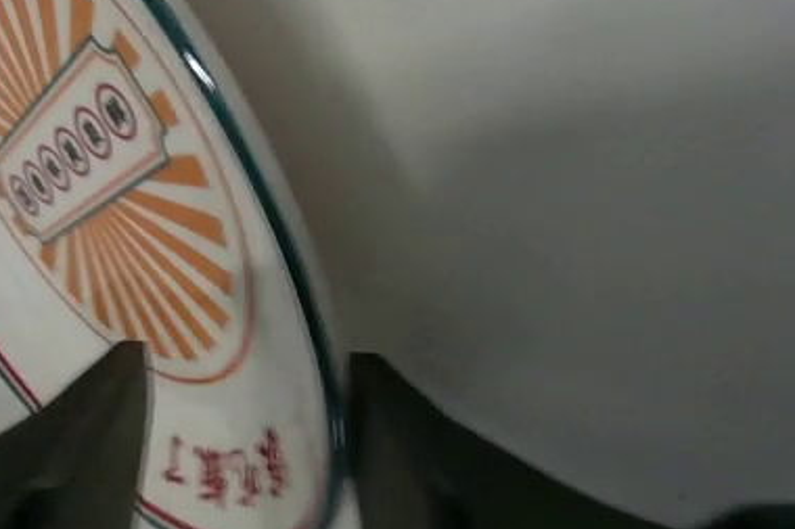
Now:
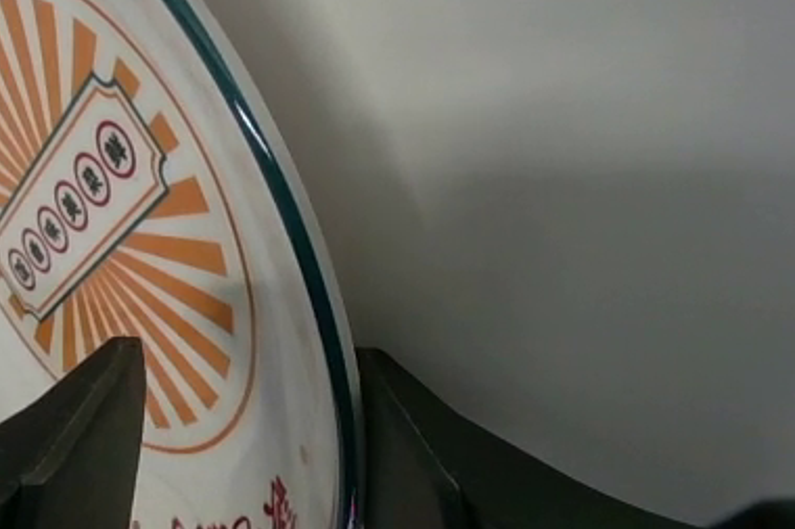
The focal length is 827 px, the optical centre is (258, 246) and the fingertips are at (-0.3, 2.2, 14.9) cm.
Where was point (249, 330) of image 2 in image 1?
[245, 296]
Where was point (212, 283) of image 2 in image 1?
[211, 249]
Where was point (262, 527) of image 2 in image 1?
[257, 464]
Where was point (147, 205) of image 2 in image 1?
[148, 169]
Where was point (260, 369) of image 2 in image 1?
[255, 332]
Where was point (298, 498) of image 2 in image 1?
[290, 452]
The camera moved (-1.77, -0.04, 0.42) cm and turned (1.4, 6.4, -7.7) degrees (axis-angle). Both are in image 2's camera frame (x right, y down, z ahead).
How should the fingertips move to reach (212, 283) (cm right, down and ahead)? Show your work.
In image 1: (211, 249)
Lens distortion: small
With the camera's turn undone = (211, 249) rotated by (-1.4, -6.4, 7.7) degrees = (116, 257)
Shift in x = 116 - 212 = -96 px
Pixels from centre = 116 - 258 = -142 px
Depth = (focal length * move right - pixels from centre * move ahead) / shift = (827 * (-1.77) - (-142) * 0.42) / (-96) = (-1463.79 - (-59.64)) / (-96) = -1404.15 / (-96) = 14.6 cm
Right of the camera = (x - centre x) * depth / focal length = (212 - 258) * 14.6 / 827 = -0.8 cm
Down from the camera = (y - centre y) * depth / focal length = (283 - 246) * 14.6 / 827 = 0.7 cm
Offset = (right, down, depth) - fingertips = (-0.8, 0.7, 14.6) - (-0.3, 2.2, 14.9) = (-0.5, -1.5, -0.3) cm
Between the fingers? maybe
